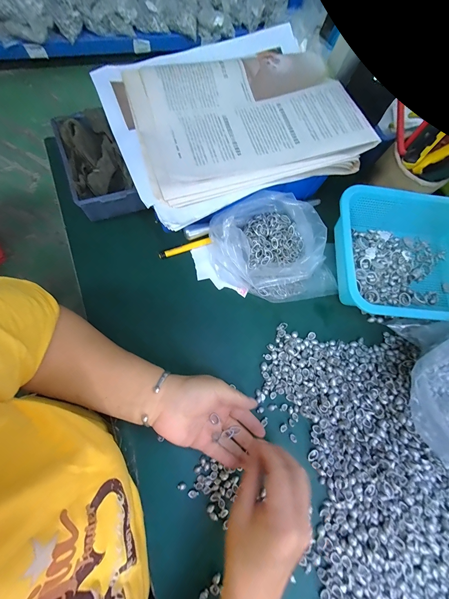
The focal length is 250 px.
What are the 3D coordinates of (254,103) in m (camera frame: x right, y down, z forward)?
(0.040, -0.261, 0.327)

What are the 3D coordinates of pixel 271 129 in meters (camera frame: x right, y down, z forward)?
(0.060, -0.216, 0.313)

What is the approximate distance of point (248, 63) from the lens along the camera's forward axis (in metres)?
0.34

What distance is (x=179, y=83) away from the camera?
1.038ft

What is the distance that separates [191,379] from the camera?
26.9 cm

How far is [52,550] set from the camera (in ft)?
0.48

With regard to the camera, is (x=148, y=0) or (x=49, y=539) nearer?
(x=49, y=539)

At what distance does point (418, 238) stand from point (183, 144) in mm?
426

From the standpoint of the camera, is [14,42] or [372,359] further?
[14,42]

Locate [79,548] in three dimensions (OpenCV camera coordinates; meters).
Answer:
(-0.099, 0.169, 0.168)

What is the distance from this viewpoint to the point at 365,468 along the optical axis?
0.32 metres

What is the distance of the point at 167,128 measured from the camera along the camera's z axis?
0.31m

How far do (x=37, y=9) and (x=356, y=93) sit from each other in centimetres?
163.8

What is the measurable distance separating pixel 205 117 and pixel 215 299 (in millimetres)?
238

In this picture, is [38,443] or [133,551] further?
[133,551]

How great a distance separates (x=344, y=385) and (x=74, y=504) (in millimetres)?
320

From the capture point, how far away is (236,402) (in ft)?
0.92

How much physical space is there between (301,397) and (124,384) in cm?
23.4

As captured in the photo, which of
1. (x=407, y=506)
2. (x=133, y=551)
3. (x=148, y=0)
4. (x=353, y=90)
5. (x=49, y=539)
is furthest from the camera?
(x=148, y=0)

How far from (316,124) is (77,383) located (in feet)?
1.34

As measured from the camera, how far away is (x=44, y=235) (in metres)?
1.20

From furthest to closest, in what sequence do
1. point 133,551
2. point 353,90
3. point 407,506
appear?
point 353,90
point 407,506
point 133,551

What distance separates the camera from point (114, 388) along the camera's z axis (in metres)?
0.25
